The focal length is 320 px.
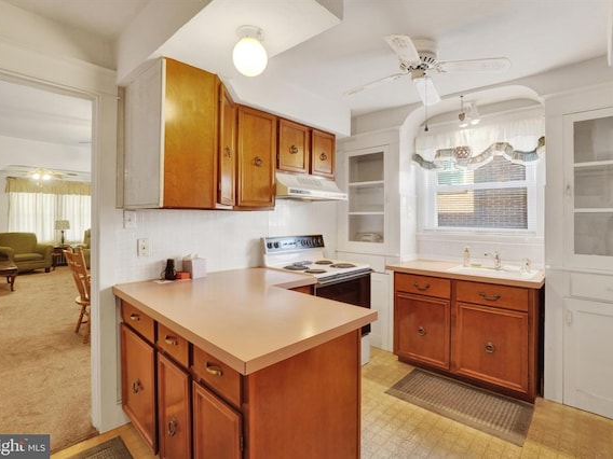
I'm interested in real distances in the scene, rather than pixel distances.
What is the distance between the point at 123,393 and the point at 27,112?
11.0 feet

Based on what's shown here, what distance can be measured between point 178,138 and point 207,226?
884mm

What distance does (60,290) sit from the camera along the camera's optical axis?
19.4ft

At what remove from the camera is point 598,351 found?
2032 mm

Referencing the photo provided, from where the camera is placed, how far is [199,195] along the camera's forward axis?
1852 mm

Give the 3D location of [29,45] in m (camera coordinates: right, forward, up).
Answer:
(-1.43, 1.71, 0.96)

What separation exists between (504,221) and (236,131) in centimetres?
250

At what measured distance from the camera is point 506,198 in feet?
9.40

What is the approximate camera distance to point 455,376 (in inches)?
99.3

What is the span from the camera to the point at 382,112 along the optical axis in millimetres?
3184

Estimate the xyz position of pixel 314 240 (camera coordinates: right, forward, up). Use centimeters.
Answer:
(9, 330, -12)

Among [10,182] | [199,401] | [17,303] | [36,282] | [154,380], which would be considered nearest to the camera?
[199,401]

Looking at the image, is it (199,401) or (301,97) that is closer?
(199,401)

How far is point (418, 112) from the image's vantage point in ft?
9.99

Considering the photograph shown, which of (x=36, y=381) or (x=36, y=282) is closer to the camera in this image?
(x=36, y=381)

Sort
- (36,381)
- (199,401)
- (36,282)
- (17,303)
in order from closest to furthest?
(199,401) < (36,381) < (17,303) < (36,282)

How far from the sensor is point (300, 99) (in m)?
2.66

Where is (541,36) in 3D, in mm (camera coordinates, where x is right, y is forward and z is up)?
(1408, 1833, 1161)

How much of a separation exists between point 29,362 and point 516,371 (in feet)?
13.3

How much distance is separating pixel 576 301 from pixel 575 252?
336 mm

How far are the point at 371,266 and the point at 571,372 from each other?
1737 millimetres

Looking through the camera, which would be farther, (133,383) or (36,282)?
(36,282)

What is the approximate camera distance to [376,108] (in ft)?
10.2
